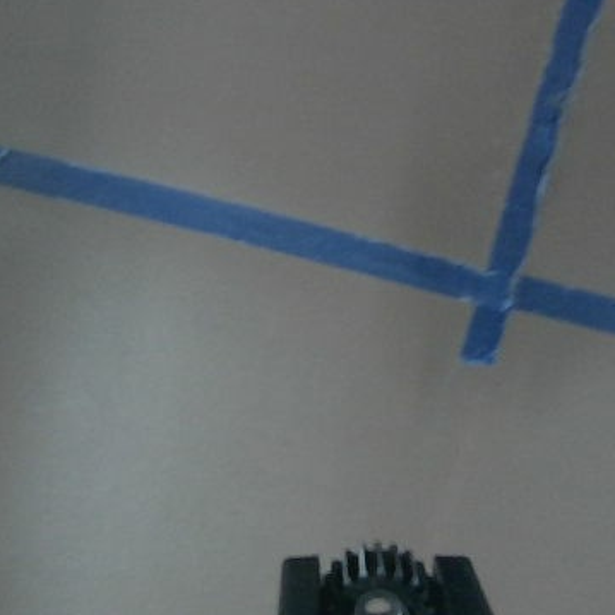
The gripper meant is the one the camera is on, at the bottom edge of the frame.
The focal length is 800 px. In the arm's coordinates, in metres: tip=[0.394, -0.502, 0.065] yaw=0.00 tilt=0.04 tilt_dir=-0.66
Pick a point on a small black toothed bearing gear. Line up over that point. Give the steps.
Small black toothed bearing gear: at (376, 593)
Spot straight below the gripper: (375, 607)
Gap right in the image ≈ -0.002 m
Gap up in the image ≈ 0.009 m
Image right, in the arm's axes = (cos(yaw), sin(yaw)) = (cos(0.00), sin(0.00)) = (1.000, 0.000)
Image up, in the arm's axes = (-sin(yaw), cos(yaw)) = (0.000, 1.000)
Move = gap right · image right + gap up · image up = -0.002 · (1.000, 0.000) + 0.009 · (0.000, 1.000) = (-0.002, 0.009) m
Goal = tip + move = (0.394, -0.502) + (-0.002, 0.009) = (0.392, -0.493) m
Length of the move = √((-0.002)² + 0.009²) = 0.009 m
Lined up to begin with (within 0.02 m)? 0.009 < 0.02, so yes
